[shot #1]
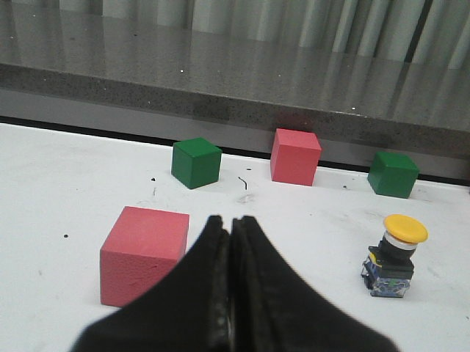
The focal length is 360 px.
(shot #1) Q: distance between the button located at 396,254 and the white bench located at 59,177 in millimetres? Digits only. 397
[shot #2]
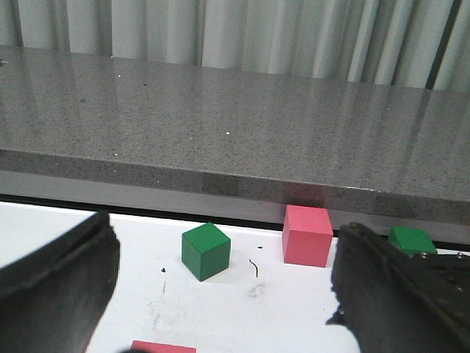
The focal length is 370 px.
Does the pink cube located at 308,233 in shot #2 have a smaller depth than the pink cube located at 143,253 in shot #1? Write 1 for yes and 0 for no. 0
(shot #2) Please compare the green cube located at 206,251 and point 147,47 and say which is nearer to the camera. green cube located at 206,251
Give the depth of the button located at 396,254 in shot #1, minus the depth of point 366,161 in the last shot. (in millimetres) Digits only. -290
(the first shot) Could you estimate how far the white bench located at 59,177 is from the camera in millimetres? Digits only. 460
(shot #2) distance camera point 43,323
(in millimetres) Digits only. 73
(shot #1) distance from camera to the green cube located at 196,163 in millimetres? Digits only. 461
